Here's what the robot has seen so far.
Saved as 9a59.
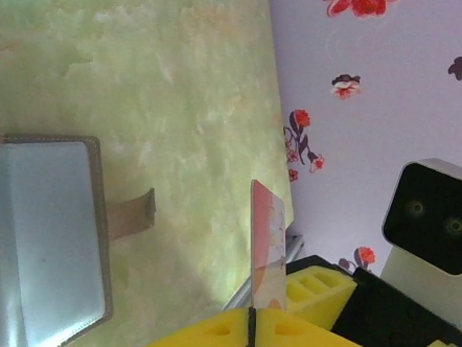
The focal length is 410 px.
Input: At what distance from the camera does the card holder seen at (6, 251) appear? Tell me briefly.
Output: It's roughly 17.2 centimetres from the lens.
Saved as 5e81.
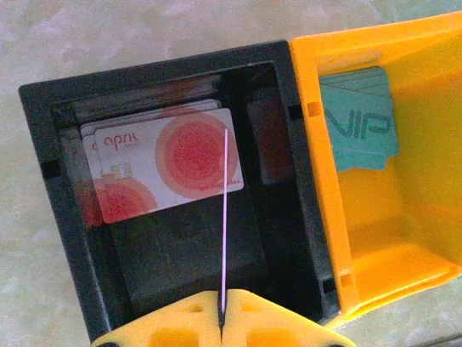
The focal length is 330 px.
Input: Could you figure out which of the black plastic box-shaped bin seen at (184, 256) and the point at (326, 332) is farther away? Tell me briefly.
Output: It would be the black plastic box-shaped bin seen at (184, 256).
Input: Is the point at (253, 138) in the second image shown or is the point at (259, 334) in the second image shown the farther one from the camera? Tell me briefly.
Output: The farther one is the point at (253, 138) in the second image shown.
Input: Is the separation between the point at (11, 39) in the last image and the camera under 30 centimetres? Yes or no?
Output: yes
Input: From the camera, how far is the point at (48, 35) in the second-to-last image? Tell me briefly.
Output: Maybe 21.3 centimetres.
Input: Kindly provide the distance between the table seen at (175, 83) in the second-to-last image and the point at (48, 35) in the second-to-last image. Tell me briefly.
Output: Estimated: 12.6 centimetres.
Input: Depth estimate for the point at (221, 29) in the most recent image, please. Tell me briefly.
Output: The point at (221, 29) in the most recent image sits about 23.0 centimetres away.
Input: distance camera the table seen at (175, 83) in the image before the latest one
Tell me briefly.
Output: About 32.9 centimetres from the camera.
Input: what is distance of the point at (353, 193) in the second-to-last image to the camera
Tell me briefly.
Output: It's about 64.6 centimetres away.
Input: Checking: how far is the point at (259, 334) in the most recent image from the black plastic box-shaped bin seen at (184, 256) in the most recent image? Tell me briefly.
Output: The distance is about 16.0 centimetres.
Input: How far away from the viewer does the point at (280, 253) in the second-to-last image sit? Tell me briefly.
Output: It's roughly 13.6 centimetres from the lens.
